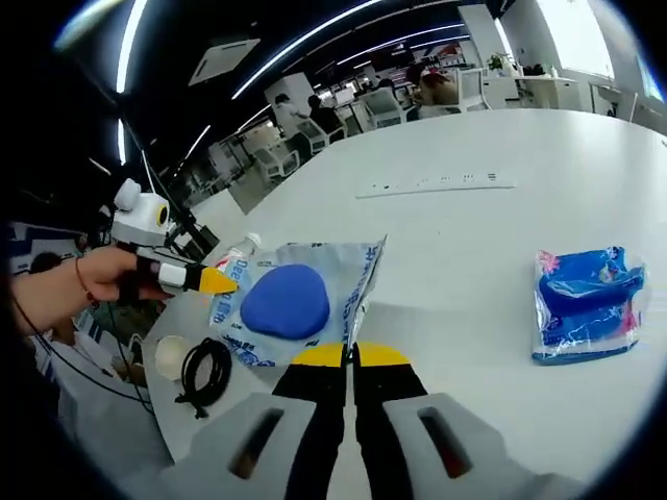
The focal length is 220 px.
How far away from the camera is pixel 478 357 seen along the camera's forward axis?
13.1 centimetres

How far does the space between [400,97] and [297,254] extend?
114.63 inches

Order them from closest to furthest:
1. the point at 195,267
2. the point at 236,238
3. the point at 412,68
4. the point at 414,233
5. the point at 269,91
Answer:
1. the point at 195,267
2. the point at 414,233
3. the point at 236,238
4. the point at 412,68
5. the point at 269,91

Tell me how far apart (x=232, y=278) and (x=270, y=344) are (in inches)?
4.38

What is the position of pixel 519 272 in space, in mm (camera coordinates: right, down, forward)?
(171, 28, 163)

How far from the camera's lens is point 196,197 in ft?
14.571

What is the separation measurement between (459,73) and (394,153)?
1.776 meters

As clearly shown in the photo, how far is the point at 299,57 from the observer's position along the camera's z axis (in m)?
3.866

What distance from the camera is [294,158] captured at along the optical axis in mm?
3049

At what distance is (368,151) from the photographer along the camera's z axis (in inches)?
25.88

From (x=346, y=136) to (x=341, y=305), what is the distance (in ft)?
10.023

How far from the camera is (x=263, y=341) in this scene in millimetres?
178

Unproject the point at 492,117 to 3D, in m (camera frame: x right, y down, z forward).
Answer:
(0.490, -0.418, 0.514)

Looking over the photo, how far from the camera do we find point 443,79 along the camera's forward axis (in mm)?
1599

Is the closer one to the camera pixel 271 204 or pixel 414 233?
pixel 414 233

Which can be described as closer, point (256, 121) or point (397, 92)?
point (397, 92)

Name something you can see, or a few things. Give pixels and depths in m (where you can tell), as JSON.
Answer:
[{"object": "long white strip", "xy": [433, 184], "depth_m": 0.345}, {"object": "blue wrapped packet", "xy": [584, 302]}, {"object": "coiled black cable", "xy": [205, 370]}, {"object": "red label", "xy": [238, 250], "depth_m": 0.371}]

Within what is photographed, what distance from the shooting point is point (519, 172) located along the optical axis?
267 mm
